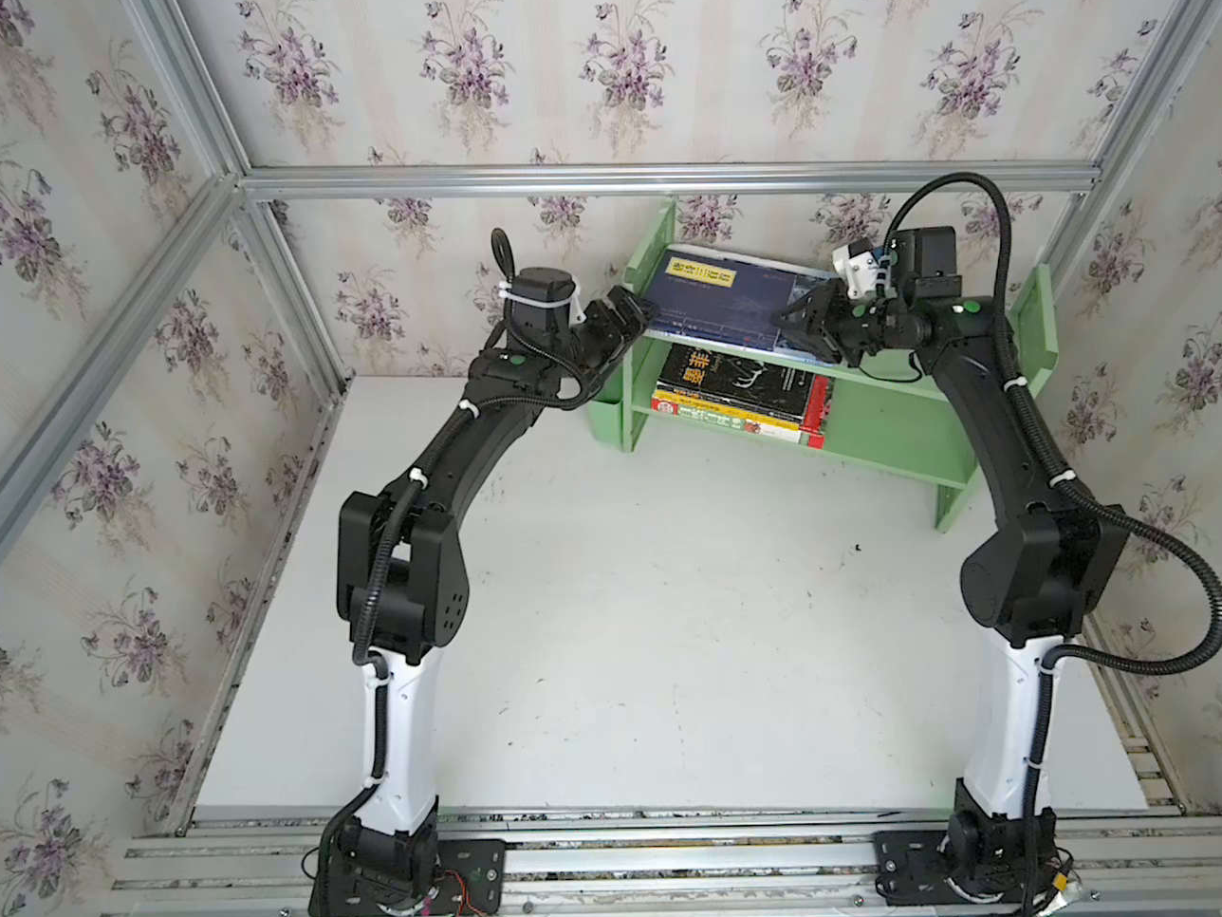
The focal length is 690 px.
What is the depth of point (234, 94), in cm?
94.6
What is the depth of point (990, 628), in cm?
60.6
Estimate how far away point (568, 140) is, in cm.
99.8
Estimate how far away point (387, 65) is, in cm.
92.1
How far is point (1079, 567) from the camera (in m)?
0.591
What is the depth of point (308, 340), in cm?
115.7
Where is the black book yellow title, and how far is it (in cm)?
(714, 375), 99.6 cm
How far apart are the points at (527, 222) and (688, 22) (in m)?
0.367
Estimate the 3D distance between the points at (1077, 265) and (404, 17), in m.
1.027
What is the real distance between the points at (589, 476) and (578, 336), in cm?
34.8
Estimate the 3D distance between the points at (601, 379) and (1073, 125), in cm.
74.3
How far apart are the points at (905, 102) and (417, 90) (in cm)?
66.8
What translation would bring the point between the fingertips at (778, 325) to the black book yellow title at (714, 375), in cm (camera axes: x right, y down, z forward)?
-7.0, 5.3, 11.1
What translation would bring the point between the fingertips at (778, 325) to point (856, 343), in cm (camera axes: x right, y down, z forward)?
7.0, 3.7, -9.5
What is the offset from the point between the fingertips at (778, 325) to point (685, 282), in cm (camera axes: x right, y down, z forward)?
-11.5, -6.8, 5.9
